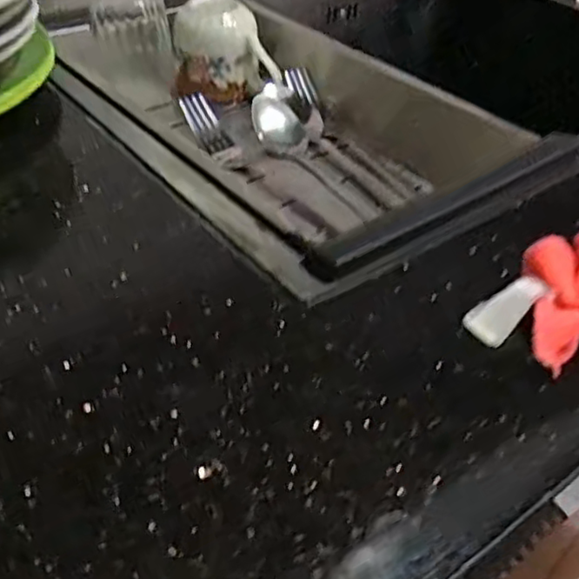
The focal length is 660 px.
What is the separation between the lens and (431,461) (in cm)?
23.6

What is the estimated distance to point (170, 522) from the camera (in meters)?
0.211

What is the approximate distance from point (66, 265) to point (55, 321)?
38 mm

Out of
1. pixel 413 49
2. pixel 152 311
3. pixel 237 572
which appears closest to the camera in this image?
pixel 237 572

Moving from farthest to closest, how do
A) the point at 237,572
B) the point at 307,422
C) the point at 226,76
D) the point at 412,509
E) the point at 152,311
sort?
the point at 226,76
the point at 152,311
the point at 307,422
the point at 412,509
the point at 237,572

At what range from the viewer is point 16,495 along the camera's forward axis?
213 mm

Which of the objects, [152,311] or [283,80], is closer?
[152,311]

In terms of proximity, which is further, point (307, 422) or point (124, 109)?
point (124, 109)

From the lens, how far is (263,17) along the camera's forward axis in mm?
550

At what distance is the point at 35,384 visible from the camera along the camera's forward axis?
248 mm

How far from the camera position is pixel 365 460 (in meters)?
0.234

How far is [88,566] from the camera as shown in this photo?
19.8cm

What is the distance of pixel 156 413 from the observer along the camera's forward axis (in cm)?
24.2

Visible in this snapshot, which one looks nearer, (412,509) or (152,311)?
(412,509)

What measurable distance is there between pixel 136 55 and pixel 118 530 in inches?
13.92

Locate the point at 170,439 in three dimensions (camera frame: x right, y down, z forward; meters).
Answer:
(-0.042, 0.054, 0.234)

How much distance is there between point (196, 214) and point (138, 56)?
0.185 meters

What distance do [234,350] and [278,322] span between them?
0.99 inches

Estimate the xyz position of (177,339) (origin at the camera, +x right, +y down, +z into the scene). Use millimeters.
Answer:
(-46, 21, 271)

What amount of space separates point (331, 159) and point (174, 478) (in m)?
0.300

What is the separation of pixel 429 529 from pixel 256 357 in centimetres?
9.3

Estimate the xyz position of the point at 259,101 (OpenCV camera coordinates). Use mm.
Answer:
(-22, -139, 484)

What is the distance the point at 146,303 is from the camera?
287 millimetres
